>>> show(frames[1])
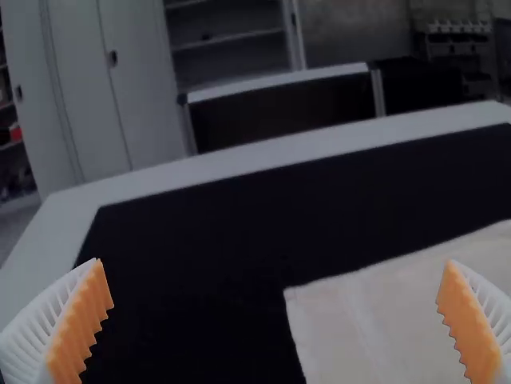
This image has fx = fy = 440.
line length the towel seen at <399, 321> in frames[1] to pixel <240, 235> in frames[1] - 305 millimeters
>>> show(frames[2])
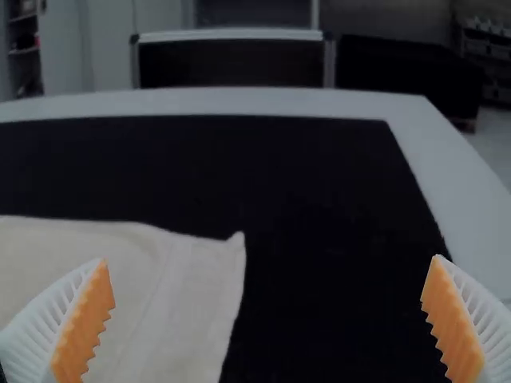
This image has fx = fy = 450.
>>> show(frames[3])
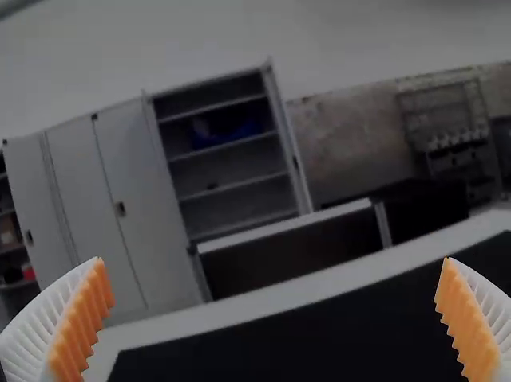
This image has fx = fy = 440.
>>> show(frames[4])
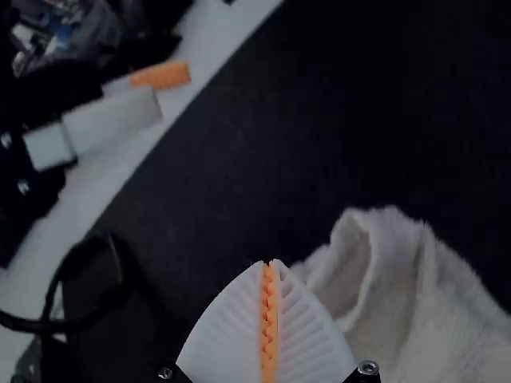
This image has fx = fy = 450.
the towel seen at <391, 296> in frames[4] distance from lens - 202 millimeters
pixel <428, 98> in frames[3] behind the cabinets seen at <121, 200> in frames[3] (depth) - 765 millimeters
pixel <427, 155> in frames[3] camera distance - 3997 millimeters
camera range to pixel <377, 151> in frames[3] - 4169 millimeters
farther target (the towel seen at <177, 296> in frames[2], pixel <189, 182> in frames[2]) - pixel <189, 182> in frames[2]
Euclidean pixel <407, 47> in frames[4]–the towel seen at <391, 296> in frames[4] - 185 millimeters
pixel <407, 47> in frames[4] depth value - 288 millimeters
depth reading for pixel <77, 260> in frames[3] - 3332 millimeters
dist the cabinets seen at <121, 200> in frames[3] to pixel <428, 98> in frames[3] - 3067 millimeters
